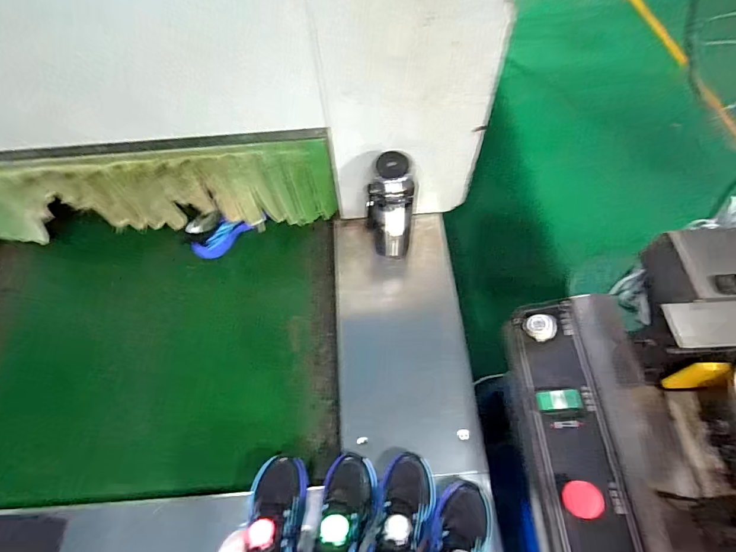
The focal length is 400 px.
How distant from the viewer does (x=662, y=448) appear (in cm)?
51.8

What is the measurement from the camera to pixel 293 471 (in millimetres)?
637

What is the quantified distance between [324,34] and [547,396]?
58.4cm

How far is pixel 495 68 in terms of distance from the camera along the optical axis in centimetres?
59.6

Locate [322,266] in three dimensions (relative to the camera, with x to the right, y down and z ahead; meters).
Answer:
(-0.097, -0.020, 0.851)

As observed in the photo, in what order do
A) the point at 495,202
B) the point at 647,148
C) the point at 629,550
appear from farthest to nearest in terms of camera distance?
the point at 495,202 > the point at 647,148 > the point at 629,550

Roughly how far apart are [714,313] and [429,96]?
0.491m

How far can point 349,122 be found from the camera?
2.172 ft

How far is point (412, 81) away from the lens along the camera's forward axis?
0.603m

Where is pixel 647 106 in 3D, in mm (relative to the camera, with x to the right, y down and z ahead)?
(1127, -682, 1597)

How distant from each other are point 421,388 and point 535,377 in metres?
0.217

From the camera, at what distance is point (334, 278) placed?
0.835 meters

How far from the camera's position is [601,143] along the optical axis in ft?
5.723

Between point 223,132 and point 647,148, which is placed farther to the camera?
point 647,148

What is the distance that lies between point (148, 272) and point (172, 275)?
0.054 metres

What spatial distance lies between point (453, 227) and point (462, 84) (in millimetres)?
1395

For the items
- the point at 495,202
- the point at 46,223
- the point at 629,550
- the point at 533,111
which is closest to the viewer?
the point at 629,550

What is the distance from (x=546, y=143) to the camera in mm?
2028

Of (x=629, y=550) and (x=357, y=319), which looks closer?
(x=629, y=550)

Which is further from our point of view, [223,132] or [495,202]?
[495,202]

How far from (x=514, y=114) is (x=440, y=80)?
6.171 ft

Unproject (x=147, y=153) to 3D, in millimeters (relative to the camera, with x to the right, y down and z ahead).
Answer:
(-397, -220, 712)

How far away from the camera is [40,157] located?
0.704 m
